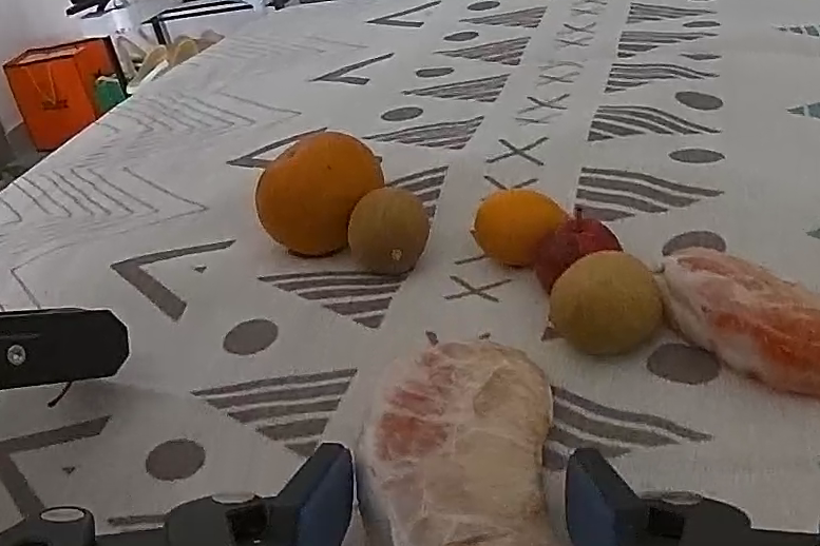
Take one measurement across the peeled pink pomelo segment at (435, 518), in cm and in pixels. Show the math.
Physical span ≈ 3.0 cm
Edge pixels: (369, 534), (543, 492)
Span in the image = sqrt((543 - 369)^2 + (534 - 492)^2) = 179 px
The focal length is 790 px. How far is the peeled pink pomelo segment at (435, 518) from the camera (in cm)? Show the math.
Depth = focal length * physical span / span in the image = 790 * 3.0 / 179 = 13.2 cm
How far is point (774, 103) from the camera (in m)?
0.285
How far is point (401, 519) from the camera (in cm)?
12.3
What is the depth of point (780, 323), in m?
0.173
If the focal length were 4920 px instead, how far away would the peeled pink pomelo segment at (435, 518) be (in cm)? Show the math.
Depth = focal length * physical span / span in the image = 4920 * 3.0 / 179 = 82.5 cm
